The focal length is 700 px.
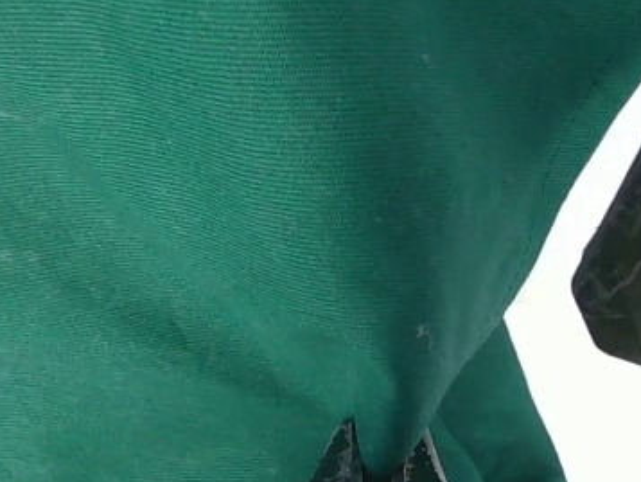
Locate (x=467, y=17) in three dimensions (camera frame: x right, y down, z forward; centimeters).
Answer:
(2.5, -3.7, 11.9)

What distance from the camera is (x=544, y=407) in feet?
0.58

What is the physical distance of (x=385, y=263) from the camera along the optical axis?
11.5 cm

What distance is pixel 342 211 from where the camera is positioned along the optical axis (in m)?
0.11

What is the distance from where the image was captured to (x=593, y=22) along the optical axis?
0.12 meters

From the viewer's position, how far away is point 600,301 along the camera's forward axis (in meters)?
0.08

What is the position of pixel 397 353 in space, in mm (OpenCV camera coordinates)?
(13, 19, 120)

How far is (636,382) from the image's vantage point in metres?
0.17

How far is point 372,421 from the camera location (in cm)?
12.6

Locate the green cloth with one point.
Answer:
(166, 205)

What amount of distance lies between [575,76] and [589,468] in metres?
0.11

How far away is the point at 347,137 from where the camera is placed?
0.364ft
